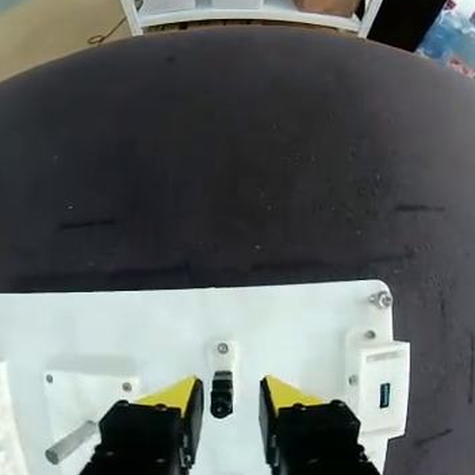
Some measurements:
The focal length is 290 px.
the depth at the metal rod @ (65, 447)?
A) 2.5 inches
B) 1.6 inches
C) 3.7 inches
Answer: C
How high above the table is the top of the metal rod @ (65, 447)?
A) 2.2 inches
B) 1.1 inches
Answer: A
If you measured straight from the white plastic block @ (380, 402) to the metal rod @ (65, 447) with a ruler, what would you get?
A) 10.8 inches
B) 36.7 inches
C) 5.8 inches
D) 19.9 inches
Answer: C
